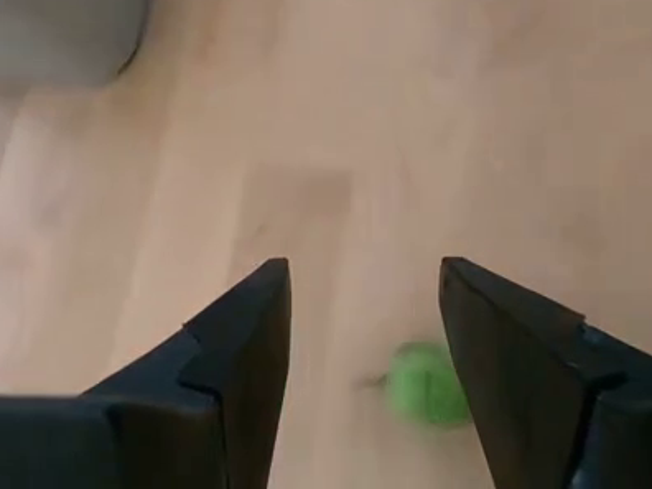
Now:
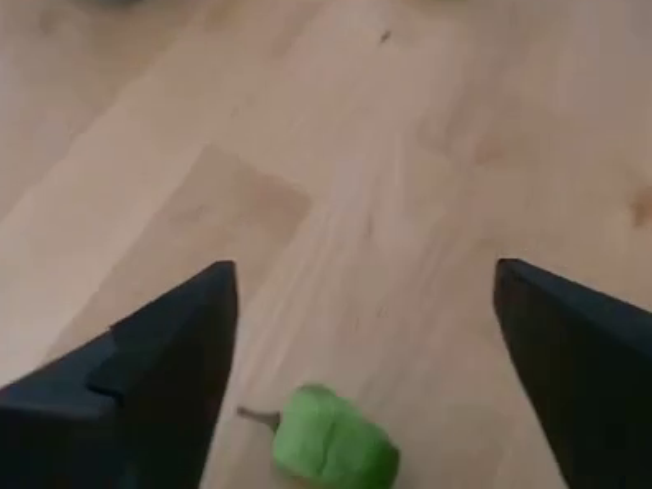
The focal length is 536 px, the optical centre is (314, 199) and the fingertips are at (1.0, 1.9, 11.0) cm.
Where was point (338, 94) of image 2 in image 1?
[336, 63]
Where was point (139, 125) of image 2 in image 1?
[188, 173]
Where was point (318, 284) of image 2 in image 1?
[383, 250]
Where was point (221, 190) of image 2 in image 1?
[275, 201]
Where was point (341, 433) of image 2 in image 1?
[434, 380]
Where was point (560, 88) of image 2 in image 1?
out of view
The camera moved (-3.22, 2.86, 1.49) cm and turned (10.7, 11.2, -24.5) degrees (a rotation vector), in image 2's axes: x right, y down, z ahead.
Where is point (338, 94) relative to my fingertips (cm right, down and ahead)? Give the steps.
Match in image 1: (336, 63)
Lens distortion: small
Corrected for the turn = (336, 63) rotated by (-10.7, -11.2, 24.5) degrees = (267, 162)
Parallax in x = 267 - 338 = -71 px
Pixels from centre = 267 - 314 = -47 px
Depth = (focal length * move right - pixels from centre * move ahead) / parallax = (536 * (-3.22) - (-47) * 1.49) / (-71) = (-1725.92 - (-70.03)) / (-71) = -1655.89 / (-71) = 23.3 cm
Right of the camera = (x - centre x) * depth / focal length = (338 - 314) * 23.3 / 536 = 1.0 cm
Down from the camera = (y - centre y) * depth / focal length = (94 - 199) * 23.3 / 536 = -4.6 cm
Offset = (right, down, depth) - fingertips = (1.0, -4.6, 23.3) - (1.0, 1.9, 11.0) = (0.0, -6.5, 12.3) cm
If I closed now, would that point be between the fingertips? no
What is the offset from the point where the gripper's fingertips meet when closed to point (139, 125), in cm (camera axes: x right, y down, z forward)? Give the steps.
Match in image 1: (188, 173)
Lens distortion: small
Corrected for the turn = (188, 173) rotated by (-10.7, -11.2, 24.5) degrees = (76, 196)
Parallax in y = 196 - 125 = 71 px
Pixels from centre = 196 - 199 = -3 px
Depth = (focal length * move down - pixels from centre * move ahead) / parallax = (536 * 2.86 - (-3) * 1.49) / 71 = (1532.96 - (-4.47)) / 71 = 1537.43 / 71 = 21.7 cm
Right of the camera = (x - centre x) * depth / focal length = (139 - 314) * 21.7 / 536 = -7.1 cm
Down from the camera = (y - centre y) * depth / focal length = (125 - 199) * 21.7 / 536 = -3.0 cm
Offset = (right, down, depth) - fingertips = (-7.1, -3.0, 21.7) - (1.0, 1.9, 11.0) = (-8.1, -4.9, 10.7) cm
If I closed now, would that point be between the fingertips? no
